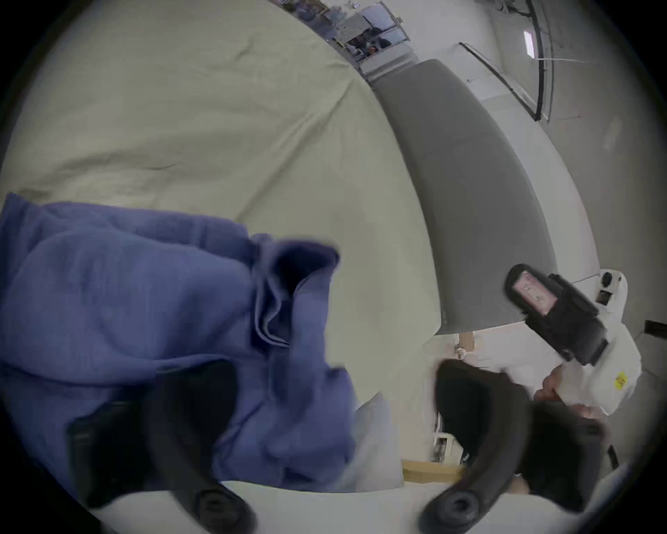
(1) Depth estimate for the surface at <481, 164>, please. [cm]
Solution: 57.0 cm
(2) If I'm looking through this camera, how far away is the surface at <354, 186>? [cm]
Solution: 31.8 cm
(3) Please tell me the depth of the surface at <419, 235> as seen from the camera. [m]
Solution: 0.608 m
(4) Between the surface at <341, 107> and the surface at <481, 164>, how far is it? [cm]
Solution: 60.1 cm
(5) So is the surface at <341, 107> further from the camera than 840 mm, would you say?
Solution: no
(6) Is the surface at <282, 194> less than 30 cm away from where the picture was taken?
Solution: yes
